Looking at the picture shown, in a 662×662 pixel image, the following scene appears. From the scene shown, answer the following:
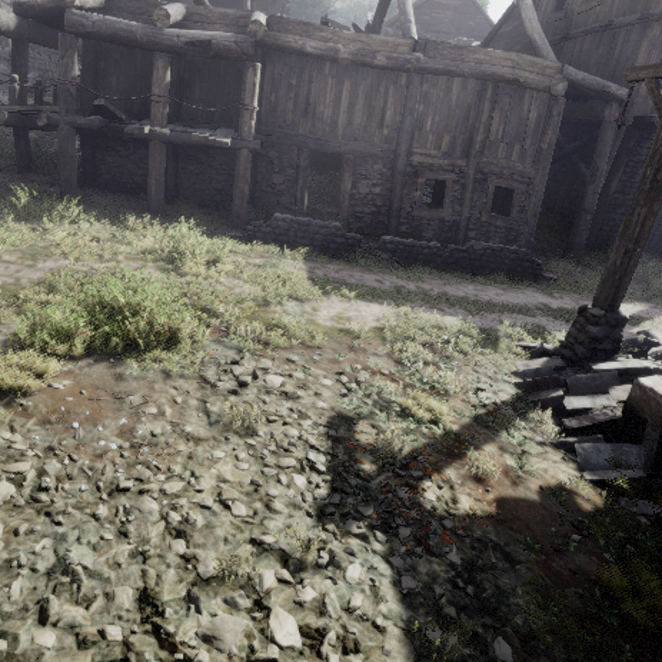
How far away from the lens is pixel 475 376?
24.1 ft

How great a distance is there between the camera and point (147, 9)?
12983 mm

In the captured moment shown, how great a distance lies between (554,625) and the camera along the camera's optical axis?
3508 millimetres

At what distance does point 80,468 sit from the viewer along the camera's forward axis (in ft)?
12.9

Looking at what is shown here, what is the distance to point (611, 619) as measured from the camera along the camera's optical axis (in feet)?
12.1

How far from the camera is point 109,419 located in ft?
15.2

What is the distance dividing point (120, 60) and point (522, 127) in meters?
12.5

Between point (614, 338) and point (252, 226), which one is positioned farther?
point (252, 226)

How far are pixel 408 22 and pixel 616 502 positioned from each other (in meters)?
15.2

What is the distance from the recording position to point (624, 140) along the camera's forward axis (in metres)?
18.7

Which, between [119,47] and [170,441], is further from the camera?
[119,47]

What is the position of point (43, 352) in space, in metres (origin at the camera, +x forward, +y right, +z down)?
(5.50, -3.58, 0.27)

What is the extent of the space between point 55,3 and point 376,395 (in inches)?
579

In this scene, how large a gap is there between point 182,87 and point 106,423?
12491 mm

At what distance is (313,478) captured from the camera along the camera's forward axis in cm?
448

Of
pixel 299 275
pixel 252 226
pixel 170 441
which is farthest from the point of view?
pixel 252 226

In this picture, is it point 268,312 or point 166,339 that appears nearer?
point 166,339

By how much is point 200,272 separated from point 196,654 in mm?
6968

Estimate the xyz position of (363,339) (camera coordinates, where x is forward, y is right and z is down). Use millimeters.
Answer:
(7839, 539, 162)

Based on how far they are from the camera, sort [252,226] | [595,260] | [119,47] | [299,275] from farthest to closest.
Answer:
[595,260], [119,47], [252,226], [299,275]

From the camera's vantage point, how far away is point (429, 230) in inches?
642

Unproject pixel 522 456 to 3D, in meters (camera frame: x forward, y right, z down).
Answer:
(5.59, 2.30, 1.53)

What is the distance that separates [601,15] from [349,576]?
21368 mm
